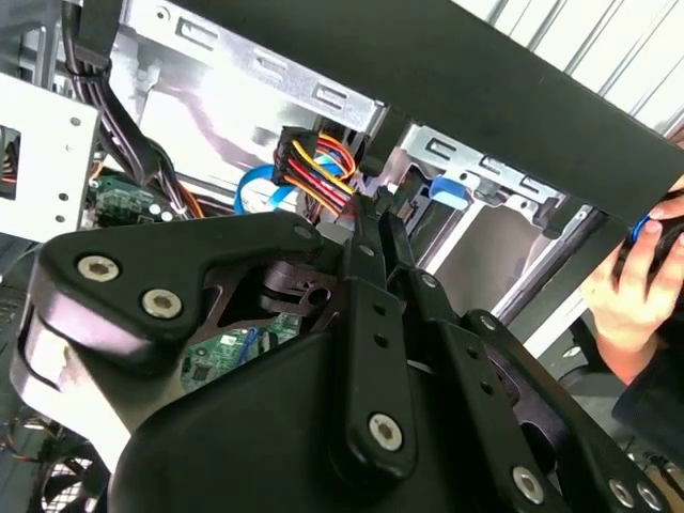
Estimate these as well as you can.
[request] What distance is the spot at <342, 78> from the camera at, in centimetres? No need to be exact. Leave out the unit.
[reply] 13
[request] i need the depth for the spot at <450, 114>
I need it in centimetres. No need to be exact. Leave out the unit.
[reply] 15
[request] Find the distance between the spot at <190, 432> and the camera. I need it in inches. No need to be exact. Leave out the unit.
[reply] 2
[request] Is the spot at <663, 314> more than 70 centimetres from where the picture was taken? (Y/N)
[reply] N
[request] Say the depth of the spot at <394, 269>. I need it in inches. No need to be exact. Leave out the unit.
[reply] 5
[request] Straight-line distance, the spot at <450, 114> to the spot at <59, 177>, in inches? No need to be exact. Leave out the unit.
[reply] 5
